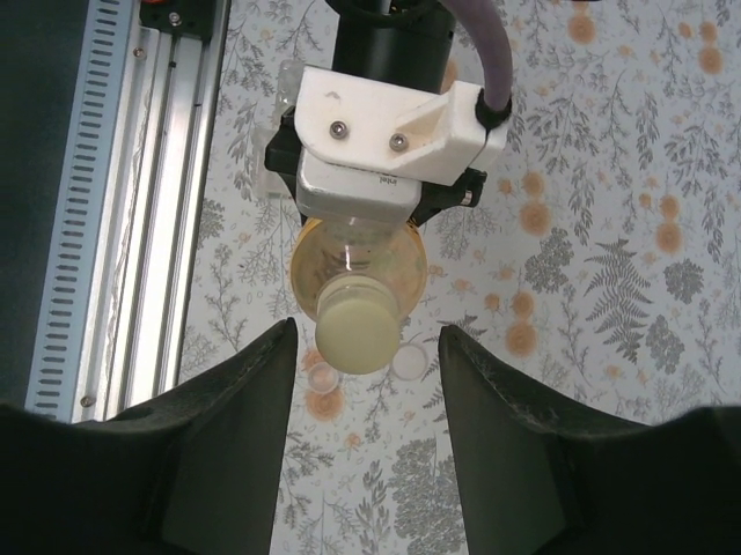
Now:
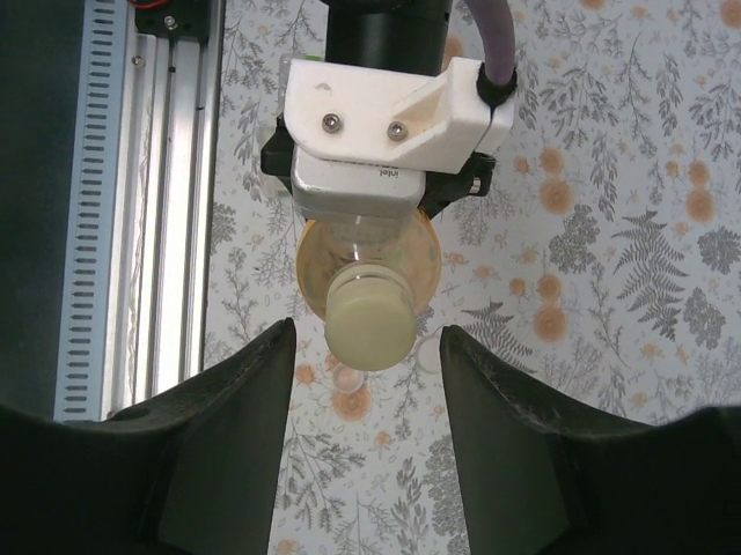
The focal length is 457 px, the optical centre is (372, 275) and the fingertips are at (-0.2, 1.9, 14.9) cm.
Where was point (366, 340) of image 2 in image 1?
[354, 342]
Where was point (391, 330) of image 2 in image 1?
[378, 334]
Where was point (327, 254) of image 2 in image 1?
[320, 253]
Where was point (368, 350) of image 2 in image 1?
[356, 353]
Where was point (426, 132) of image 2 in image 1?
[426, 146]
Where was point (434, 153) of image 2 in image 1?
[431, 165]
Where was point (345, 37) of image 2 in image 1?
[354, 49]
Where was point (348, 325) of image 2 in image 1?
[339, 327]
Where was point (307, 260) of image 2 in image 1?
[301, 258]
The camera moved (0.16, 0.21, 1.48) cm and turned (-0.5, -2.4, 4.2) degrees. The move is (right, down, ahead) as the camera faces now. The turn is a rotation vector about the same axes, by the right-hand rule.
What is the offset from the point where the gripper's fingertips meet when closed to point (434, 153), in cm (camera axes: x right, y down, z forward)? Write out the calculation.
Same point in image 1: (431, 165)
Lens distortion: small
With the camera's turn undone = (431, 165) rotated by (0.5, 2.4, -4.2) degrees = (442, 155)
Parallax in x = 442 − 434 = 8 px, too small to triangulate
Depth by eye ≈ 14.2 cm
Right of the camera = (x − centre x) × depth ÷ focal length = (434 − 372) × 14.2 ÷ 457 = 1.9 cm
Down from the camera = (y − centre y) × depth ÷ focal length = (153 − 275) × 14.2 ÷ 457 = -3.8 cm
From the fingertips = (right, down, depth) − fingertips = (1.9, -3.8, 14.2) − (-0.2, 1.9, 14.9) = (2.1, -5.7, -0.7) cm
Would closing now pinch that exact spot? no
